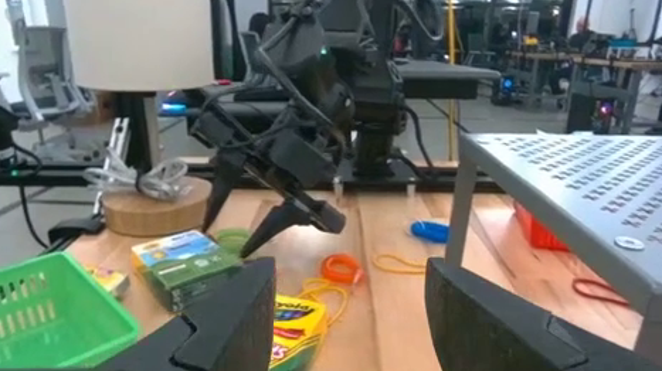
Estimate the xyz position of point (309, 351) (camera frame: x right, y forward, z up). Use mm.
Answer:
(-15, 319, -117)

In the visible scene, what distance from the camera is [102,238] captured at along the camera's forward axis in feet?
1.720

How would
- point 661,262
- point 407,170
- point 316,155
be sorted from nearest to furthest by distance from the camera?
point 661,262, point 316,155, point 407,170

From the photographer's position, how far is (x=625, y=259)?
0.166m

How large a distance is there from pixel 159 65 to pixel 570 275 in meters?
0.478

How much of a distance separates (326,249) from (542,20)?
491.1 centimetres

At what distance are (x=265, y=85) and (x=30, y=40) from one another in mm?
3111

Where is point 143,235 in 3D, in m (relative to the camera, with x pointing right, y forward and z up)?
(-0.220, 0.530, -0.059)

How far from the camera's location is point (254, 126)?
3.319 feet

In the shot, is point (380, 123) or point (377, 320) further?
point (380, 123)

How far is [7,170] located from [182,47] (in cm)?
43.6

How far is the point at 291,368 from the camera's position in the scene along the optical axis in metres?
0.298

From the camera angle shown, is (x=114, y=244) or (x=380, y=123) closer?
(x=114, y=244)

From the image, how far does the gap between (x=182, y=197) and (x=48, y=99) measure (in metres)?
3.590

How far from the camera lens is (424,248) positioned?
20.40 inches

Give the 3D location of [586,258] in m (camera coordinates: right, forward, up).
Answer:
(0.103, 0.188, -0.030)

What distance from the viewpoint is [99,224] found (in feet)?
1.803

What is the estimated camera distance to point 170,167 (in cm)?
55.5

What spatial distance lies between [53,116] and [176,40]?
3.585 metres

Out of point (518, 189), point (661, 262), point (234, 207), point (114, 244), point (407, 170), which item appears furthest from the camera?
point (407, 170)

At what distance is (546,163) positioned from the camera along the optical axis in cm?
28.1

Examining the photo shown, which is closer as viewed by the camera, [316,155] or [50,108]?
[316,155]

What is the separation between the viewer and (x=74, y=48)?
1.583ft
